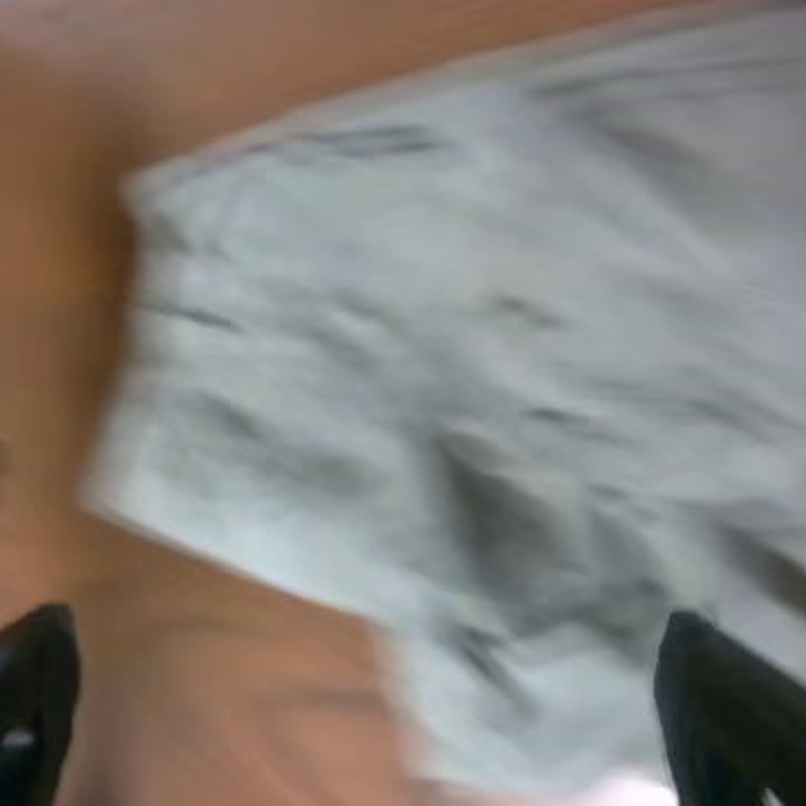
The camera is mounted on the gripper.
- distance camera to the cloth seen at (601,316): 0.269 m
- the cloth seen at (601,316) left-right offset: 0.086 m to the right
